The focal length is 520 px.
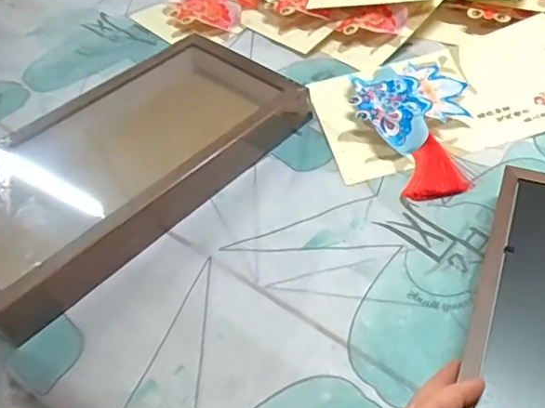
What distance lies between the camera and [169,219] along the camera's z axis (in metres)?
0.522

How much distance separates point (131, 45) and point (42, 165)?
0.902ft

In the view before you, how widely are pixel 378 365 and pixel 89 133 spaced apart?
0.405 metres

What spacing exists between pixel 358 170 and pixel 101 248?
246 millimetres

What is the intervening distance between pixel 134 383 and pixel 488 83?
478mm

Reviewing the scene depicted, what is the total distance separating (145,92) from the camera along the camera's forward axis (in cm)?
64.4

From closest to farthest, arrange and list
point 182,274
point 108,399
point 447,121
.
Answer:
point 108,399
point 182,274
point 447,121

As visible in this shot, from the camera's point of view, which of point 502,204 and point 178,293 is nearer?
point 502,204

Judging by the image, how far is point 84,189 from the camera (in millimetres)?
610

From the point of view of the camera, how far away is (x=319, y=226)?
1.621 feet

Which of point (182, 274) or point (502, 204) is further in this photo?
point (182, 274)

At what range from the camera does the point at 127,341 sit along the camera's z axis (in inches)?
17.97

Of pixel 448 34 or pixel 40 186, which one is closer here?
pixel 40 186

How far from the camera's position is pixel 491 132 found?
53.6cm

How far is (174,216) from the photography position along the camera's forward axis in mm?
523

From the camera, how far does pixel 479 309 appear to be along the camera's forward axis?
1.206 feet

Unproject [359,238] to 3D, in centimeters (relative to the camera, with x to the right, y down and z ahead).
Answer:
(8.2, 3.1, 47.8)

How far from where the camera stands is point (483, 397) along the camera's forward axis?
32.9 centimetres

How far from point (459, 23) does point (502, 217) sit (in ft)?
1.239

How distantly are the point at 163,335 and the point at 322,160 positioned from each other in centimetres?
22.6

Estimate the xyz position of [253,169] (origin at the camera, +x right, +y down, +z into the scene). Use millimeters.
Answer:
(-17, -38, 558)

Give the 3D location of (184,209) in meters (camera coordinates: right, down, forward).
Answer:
(-0.080, 0.003, 0.529)

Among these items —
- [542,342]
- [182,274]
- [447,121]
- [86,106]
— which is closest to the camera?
[542,342]
